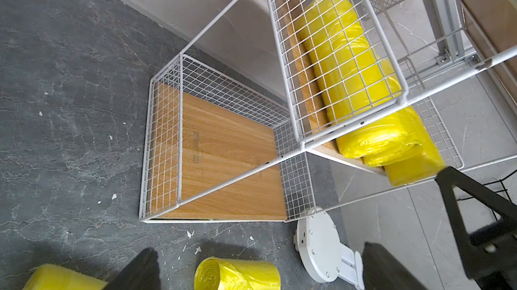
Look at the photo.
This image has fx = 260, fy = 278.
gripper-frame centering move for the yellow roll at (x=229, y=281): left 4 cm; down 22 cm
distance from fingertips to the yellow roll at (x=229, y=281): 27 cm
